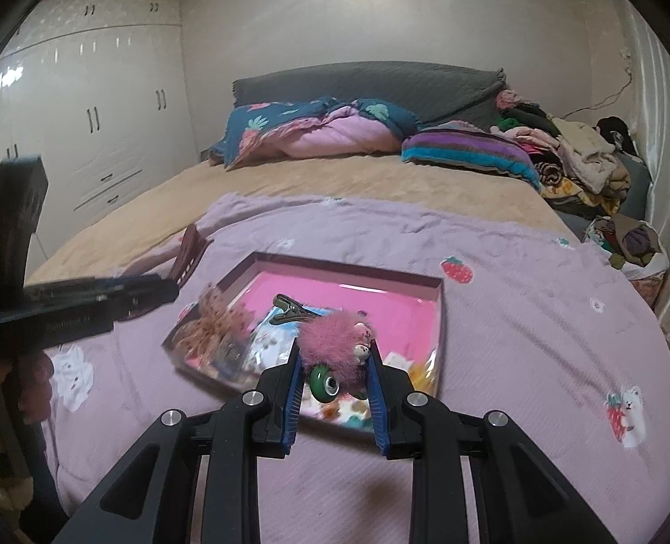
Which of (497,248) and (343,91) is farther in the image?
(343,91)

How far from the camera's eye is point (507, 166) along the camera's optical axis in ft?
2.924

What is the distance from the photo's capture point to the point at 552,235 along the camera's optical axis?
49.0 centimetres

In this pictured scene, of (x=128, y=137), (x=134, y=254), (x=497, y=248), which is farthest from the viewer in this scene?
(x=128, y=137)

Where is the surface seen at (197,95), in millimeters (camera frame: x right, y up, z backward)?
(-1410, 1824, -2083)

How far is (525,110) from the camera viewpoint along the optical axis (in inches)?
47.21

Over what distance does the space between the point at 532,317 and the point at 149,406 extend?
0.506m

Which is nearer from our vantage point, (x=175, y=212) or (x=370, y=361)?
(x=370, y=361)

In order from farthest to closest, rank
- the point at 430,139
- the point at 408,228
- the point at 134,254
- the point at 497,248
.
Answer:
the point at 430,139
the point at 134,254
the point at 408,228
the point at 497,248

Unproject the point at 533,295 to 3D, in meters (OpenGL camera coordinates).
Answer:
(0.308, -0.034, -0.337)

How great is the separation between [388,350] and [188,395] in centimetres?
23.9

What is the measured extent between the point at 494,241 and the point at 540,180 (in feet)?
3.515

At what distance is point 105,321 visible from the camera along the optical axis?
10.0 cm

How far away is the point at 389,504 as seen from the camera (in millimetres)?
157

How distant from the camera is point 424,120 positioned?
1604 millimetres

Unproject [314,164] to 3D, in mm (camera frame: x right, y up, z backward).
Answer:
(-89, 466, -1112)

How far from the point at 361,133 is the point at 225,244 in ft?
3.047

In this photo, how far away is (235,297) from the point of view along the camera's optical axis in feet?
1.301

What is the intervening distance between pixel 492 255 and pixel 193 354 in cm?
50.2

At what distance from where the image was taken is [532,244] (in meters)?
0.464

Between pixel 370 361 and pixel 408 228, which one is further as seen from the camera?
pixel 408 228

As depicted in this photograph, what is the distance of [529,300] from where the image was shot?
329 millimetres

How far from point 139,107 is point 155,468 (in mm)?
2799
